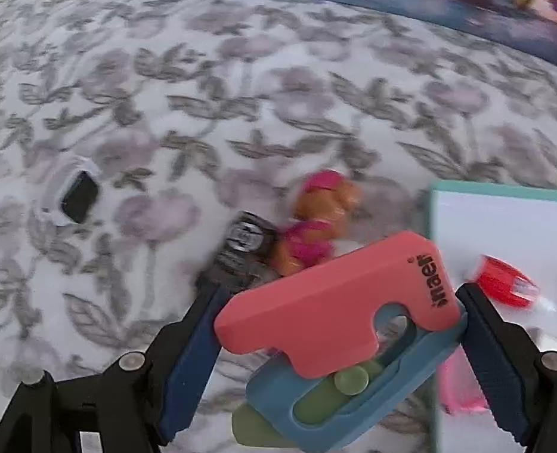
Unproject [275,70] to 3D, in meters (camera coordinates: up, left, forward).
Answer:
(0.146, 0.006, 0.324)

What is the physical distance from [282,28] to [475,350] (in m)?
0.362

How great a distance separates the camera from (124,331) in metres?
0.233

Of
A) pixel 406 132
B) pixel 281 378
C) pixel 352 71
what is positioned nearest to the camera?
pixel 281 378

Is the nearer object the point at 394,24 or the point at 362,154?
the point at 362,154

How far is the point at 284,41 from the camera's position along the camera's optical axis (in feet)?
1.118

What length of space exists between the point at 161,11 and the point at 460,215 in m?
0.397

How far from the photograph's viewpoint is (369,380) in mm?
103

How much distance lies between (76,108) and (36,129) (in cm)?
5.0

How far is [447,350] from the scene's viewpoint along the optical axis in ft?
0.325

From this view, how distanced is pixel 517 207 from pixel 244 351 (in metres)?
0.263

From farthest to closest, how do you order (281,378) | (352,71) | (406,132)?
(352,71) > (406,132) > (281,378)

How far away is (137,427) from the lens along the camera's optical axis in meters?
0.063

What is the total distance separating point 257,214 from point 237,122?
0.286 feet

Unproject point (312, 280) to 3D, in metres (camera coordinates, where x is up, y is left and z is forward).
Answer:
(-0.015, -0.009, 0.105)

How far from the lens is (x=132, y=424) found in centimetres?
6.3

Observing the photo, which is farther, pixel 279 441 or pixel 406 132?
pixel 406 132

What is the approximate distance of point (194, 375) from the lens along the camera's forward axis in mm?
90

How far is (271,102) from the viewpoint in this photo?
30.6 cm

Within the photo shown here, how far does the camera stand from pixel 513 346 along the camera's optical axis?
0.075 metres

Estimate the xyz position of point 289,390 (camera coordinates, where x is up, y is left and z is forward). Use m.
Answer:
(-0.050, -0.002, 0.104)

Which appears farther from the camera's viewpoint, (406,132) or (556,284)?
(406,132)

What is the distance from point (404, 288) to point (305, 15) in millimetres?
363
